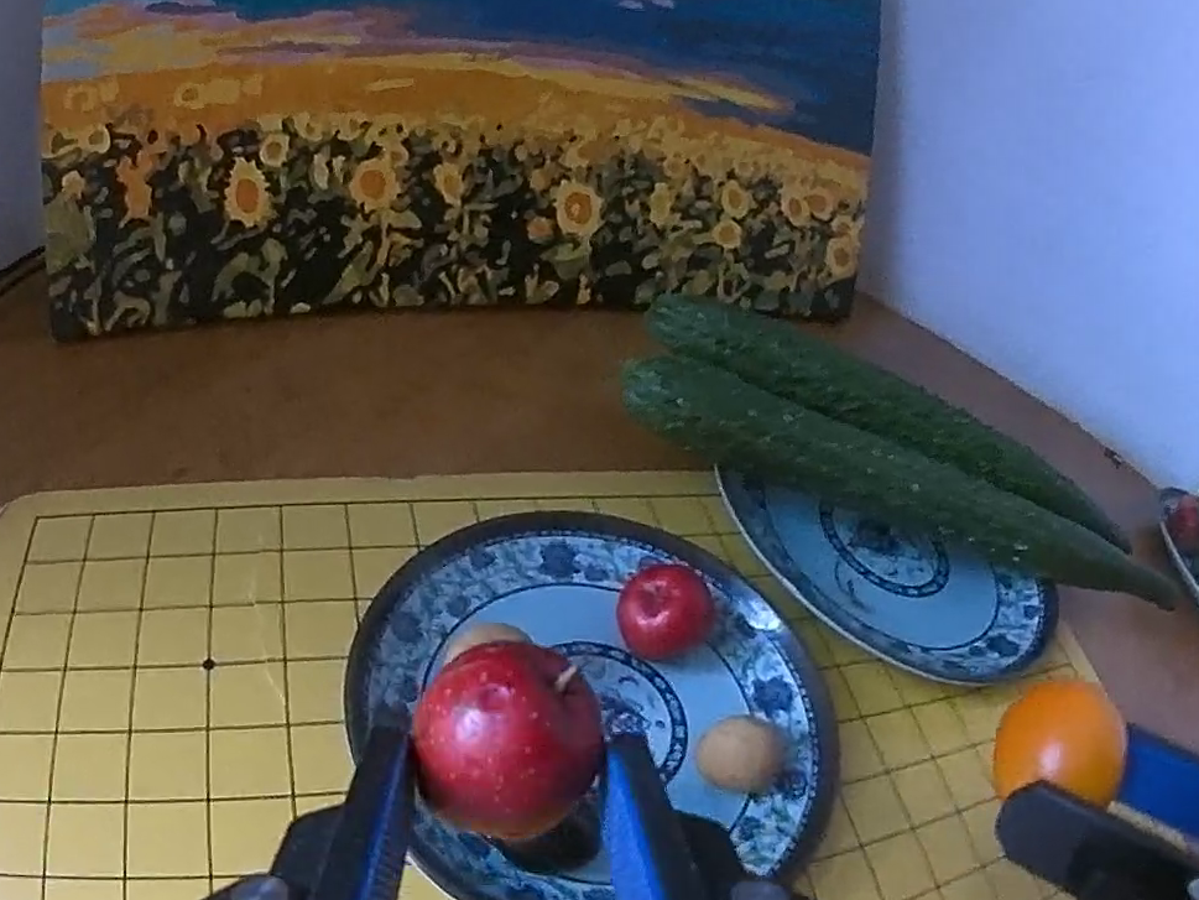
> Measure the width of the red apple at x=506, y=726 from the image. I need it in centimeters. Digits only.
2.9
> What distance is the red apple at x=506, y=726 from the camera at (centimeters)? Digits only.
10.7
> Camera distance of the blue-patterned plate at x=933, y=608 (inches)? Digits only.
10.9
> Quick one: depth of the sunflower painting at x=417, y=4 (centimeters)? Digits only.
29.6
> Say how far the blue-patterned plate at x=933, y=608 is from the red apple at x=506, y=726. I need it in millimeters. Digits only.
245
